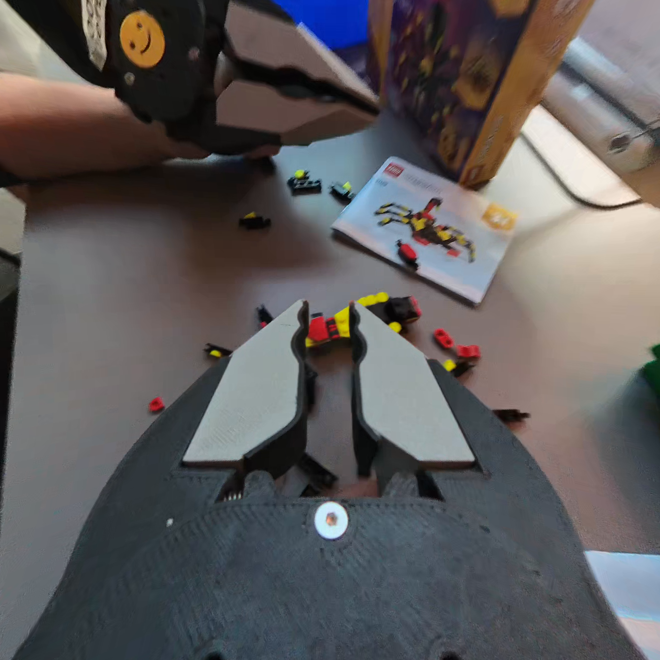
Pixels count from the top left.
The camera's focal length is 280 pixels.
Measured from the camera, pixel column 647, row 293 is 21 centimeters away.
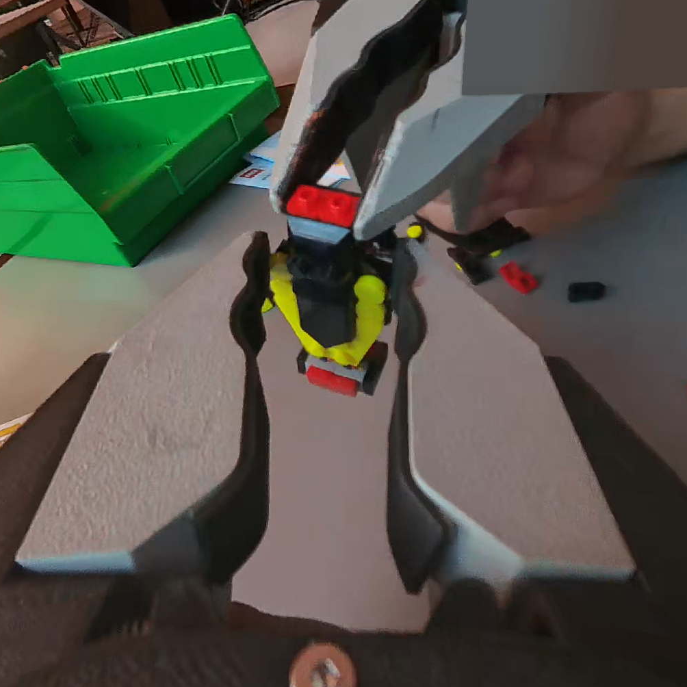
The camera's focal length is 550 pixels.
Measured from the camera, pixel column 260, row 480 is 8 centimeters away.
